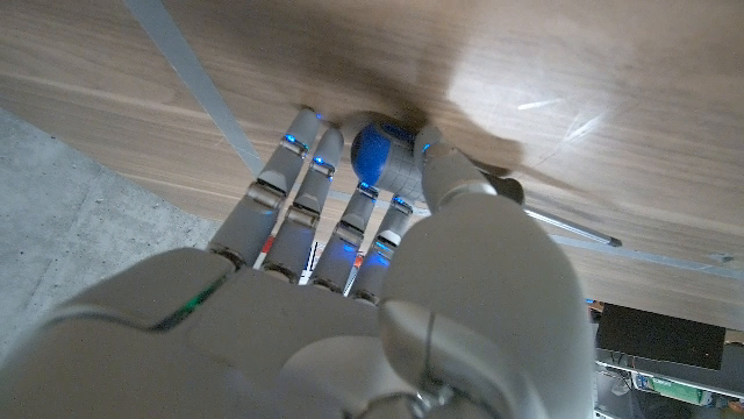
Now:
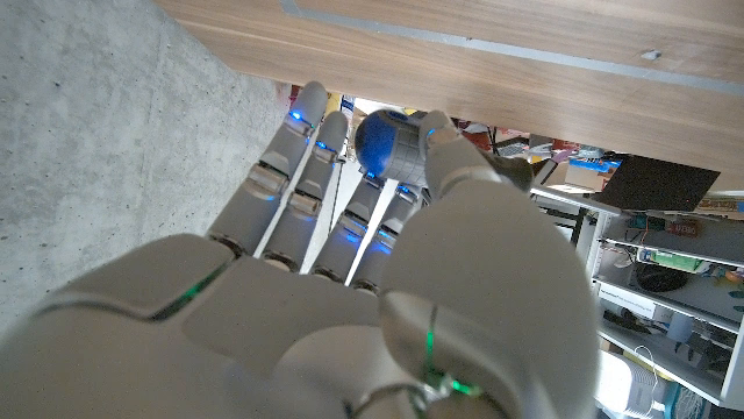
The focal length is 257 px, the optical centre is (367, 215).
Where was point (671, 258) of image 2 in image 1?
[671, 388]
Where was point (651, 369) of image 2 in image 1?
out of view
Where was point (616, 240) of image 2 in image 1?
[606, 362]
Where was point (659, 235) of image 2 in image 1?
[645, 356]
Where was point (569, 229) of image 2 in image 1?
hidden
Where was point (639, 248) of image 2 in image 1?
[633, 373]
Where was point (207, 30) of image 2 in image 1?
[158, 184]
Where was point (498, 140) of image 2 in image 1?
hidden
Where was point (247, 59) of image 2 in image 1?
[208, 209]
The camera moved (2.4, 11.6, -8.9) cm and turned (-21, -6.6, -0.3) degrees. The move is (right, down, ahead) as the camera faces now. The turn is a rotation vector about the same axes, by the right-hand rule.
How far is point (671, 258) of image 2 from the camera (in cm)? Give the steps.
In image 1: (671, 388)
Lens distortion: small, but non-square pixels can throw off triangulation
Depth by eye ≈ 153.8 cm
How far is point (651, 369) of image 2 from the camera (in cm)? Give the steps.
In image 1: out of view, so can't triangulate
Depth by eye ≈ 155.2 cm
